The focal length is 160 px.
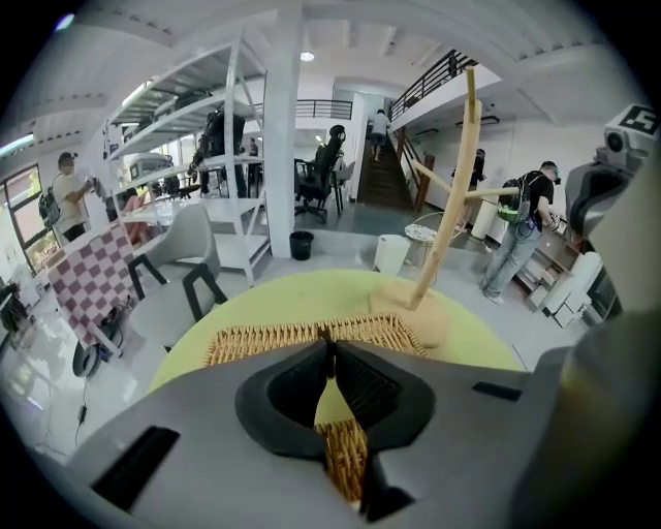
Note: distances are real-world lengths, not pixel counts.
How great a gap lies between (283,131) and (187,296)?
1.355 metres

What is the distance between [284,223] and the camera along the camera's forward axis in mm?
1489

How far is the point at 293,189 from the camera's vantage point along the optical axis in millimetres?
1504

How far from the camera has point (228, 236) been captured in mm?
1688

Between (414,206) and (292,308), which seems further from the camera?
(414,206)

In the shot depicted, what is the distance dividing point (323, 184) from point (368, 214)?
1037 mm

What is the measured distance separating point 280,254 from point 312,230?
1.464 ft

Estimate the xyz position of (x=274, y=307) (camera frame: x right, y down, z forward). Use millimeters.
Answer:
(-100, 77, 258)

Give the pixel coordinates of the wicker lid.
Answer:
(270, 338)

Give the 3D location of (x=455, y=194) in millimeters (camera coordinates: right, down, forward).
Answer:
(159, -88, 157)

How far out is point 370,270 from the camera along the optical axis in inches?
63.98

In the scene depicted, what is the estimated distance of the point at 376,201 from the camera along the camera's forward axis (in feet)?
10.133

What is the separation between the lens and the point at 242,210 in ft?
3.828

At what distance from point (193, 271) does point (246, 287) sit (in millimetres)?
921

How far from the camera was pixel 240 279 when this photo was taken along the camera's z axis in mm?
1354

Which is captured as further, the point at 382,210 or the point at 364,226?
the point at 382,210

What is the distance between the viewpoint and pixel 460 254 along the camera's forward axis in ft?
5.582

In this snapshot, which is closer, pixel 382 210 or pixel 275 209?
pixel 275 209
